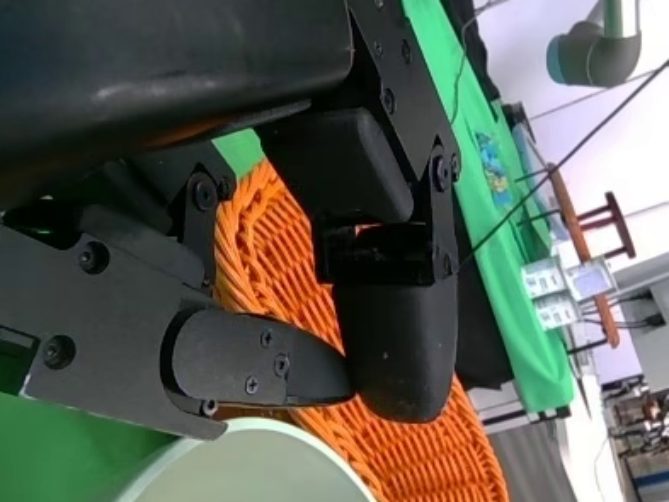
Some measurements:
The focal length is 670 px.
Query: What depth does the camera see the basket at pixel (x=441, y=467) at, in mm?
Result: 444
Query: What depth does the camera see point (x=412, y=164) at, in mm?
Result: 136
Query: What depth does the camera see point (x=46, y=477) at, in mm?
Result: 237
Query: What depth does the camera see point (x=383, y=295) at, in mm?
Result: 154
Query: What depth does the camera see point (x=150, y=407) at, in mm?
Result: 114
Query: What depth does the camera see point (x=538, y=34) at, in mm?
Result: 1857
